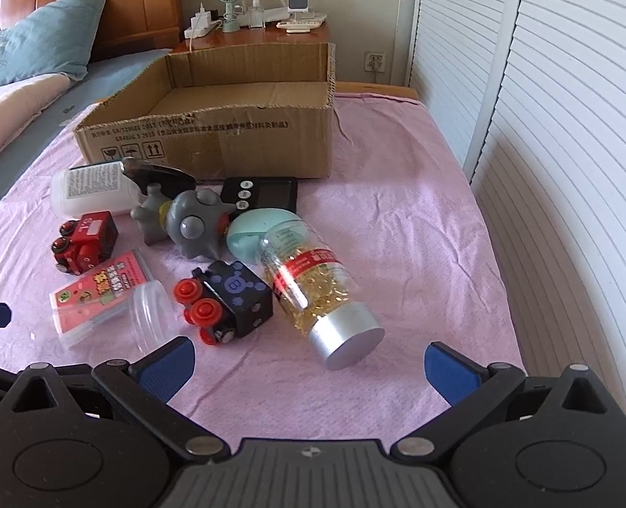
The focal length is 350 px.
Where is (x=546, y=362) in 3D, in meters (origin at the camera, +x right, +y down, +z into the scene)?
(0.340, 0.156, 0.422)

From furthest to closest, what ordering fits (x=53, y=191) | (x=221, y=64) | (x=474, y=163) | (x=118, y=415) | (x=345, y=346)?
(x=474, y=163)
(x=221, y=64)
(x=53, y=191)
(x=345, y=346)
(x=118, y=415)

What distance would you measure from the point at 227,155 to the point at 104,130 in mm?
123

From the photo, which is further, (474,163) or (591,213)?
(474,163)

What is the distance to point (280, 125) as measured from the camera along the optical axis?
0.284 meters

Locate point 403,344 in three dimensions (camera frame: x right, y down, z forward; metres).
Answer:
(0.057, 0.057, 0.218)

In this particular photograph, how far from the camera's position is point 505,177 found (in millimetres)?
561

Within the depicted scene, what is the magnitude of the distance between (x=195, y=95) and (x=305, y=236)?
360 millimetres

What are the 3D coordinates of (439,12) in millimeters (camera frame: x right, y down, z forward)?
(382, -732, 855)

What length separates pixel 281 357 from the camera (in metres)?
0.213

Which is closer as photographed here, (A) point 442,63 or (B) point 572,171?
(B) point 572,171

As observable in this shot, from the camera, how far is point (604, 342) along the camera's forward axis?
12.01 inches

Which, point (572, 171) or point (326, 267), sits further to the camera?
point (572, 171)

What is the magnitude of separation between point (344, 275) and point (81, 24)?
4.028 ft

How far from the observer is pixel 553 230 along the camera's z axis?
16.74 inches

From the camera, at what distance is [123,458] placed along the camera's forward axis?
4.8 cm

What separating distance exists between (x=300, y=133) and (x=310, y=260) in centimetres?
13.2

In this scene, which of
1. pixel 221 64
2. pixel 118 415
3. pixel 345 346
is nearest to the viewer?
pixel 118 415

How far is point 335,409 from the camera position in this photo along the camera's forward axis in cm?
19.0

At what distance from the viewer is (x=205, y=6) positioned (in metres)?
1.049

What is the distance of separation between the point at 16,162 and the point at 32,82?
0.346 metres

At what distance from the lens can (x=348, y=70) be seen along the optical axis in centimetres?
131.3

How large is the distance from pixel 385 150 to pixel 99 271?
0.304 metres
